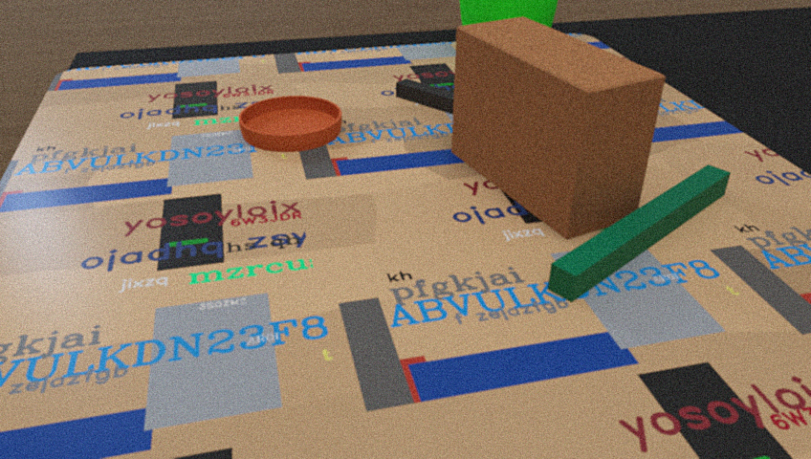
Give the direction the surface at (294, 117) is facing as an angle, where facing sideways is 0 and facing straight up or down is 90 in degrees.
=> 90 degrees.
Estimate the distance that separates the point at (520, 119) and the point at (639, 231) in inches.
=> 3 inches.
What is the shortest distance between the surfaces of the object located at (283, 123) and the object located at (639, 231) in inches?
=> 6 inches.
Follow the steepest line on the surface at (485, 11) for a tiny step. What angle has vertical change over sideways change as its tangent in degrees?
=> 85 degrees.
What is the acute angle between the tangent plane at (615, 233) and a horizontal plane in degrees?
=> 0 degrees.
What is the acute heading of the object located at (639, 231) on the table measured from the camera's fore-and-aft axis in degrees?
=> 47 degrees.
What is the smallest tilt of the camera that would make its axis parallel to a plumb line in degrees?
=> 58 degrees.
